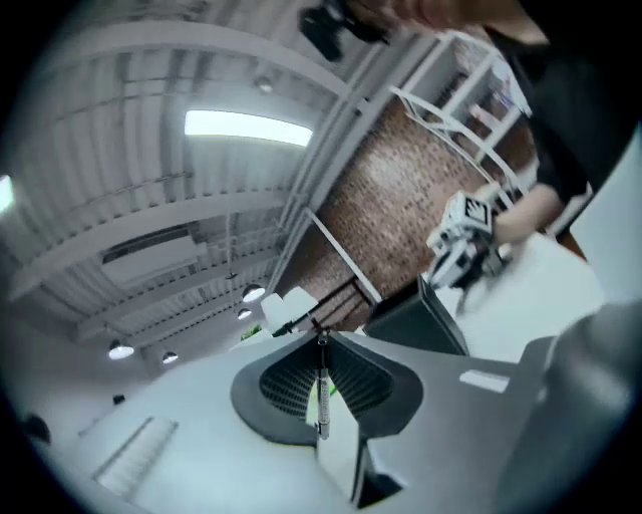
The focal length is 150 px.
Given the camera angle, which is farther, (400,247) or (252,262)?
(252,262)

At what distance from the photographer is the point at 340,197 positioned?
2.538m

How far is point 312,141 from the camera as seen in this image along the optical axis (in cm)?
208.2

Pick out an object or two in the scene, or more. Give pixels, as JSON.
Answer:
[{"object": "pen", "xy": [322, 393]}]

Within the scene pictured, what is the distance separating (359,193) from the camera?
2277 millimetres

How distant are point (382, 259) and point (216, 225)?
115.09 inches

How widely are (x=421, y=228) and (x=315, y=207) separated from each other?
1982mm

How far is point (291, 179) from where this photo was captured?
2642mm

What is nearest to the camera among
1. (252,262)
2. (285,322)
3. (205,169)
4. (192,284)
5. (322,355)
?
(322,355)

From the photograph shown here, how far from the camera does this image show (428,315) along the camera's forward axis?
13.2cm

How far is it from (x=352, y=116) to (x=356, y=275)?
8.903 feet

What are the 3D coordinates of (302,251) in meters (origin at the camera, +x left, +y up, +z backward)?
(0.472, 0.101, -3.724)

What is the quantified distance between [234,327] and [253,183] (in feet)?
14.813

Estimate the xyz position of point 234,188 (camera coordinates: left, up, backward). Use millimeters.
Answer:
(1356, 1049, -2052)

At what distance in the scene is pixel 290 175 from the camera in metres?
2.544

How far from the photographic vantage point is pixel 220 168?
164.9 centimetres

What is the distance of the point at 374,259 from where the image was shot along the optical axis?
2.420 metres

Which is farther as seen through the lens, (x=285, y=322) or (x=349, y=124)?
(x=349, y=124)
